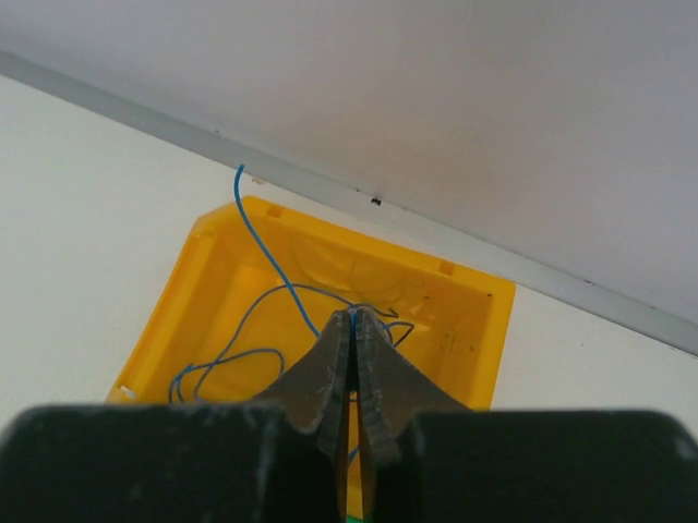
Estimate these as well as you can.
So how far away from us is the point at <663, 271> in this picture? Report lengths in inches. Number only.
11.3
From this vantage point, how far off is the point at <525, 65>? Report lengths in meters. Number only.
0.201
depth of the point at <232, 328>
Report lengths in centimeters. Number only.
28.9
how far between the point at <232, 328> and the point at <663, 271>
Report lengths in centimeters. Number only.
26.9
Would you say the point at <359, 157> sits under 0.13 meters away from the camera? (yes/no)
no
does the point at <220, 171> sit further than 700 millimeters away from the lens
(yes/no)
no
